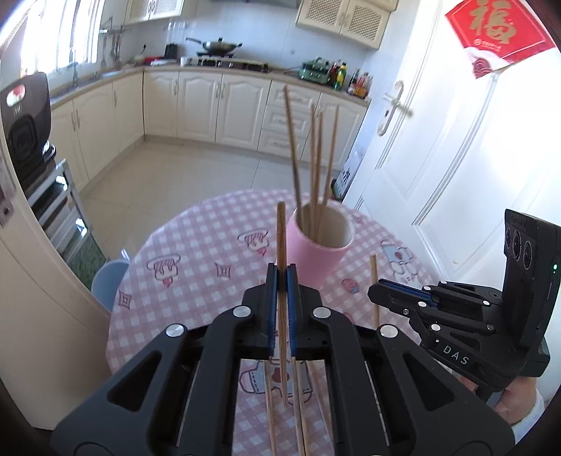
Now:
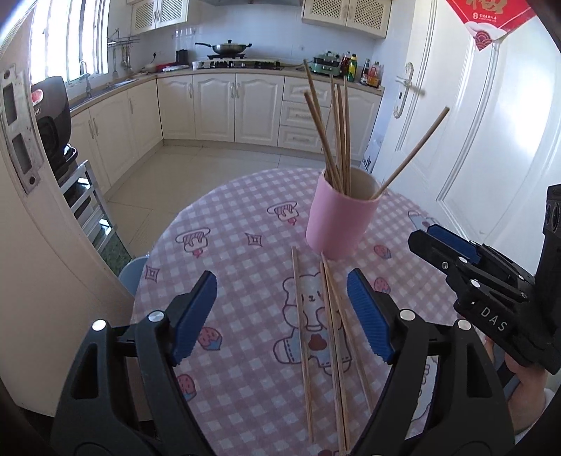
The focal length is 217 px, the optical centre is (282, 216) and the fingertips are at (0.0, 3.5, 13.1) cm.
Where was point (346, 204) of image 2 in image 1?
[315, 251]
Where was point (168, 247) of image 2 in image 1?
[140, 273]
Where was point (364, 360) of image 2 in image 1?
[323, 391]
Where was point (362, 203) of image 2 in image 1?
[331, 251]
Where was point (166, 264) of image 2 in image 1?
[137, 292]
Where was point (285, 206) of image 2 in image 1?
[256, 234]
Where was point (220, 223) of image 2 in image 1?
[191, 250]
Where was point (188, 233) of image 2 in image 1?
[159, 260]
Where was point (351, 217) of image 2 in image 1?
[319, 261]
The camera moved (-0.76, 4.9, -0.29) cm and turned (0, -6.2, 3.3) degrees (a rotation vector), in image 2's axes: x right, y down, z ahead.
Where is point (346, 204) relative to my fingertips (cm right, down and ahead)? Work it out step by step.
In image 1: (315, 251)
Lens distortion: small
Corrected for the turn = (315, 251) rotated by (0, 6.2, -3.3) degrees = (342, 249)
Disparity in y = 249 - 204 = 45 px
Pixels from centre = 249 - 216 = 33 px
Depth = (focal length · move down - pixels from centre · move ahead) / disparity = (217 · 4.9 - 33 · (-0.29)) / 45 = (1063.3 - (-9.57)) / 45 = 1072.87 / 45 = 23.8 cm
Right of the camera ≈ 7.3 cm
Down from the camera ≈ -1.4 cm
Offset = (right, down, depth) - fingertips = (7.3, -1.4, 23.8) - (0.0, 3.5, 13.1) = (7.3, -4.9, 10.7) cm
Between the fingers? no
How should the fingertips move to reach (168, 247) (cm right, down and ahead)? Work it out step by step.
In image 1: (140, 273)
Lens distortion: too large to triangulate
Depth by eye ≈ 28.0 cm
Right of the camera ≈ -16.3 cm
Down from the camera ≈ 4.4 cm
Offset = (right, down, depth) - fingertips = (-16.3, 4.4, 28.0) - (0.0, 3.5, 13.1) = (-16.3, 0.9, 14.9) cm
Between the fingers? no
